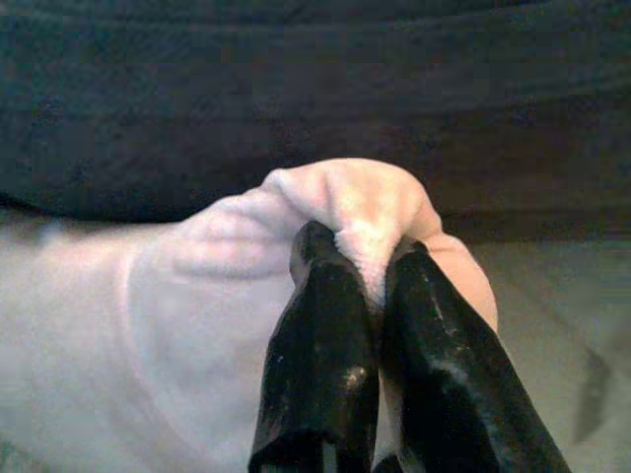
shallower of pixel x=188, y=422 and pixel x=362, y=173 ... Pixel x=362, y=173
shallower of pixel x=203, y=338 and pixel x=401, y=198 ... Pixel x=401, y=198
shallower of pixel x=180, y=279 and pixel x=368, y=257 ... Pixel x=368, y=257
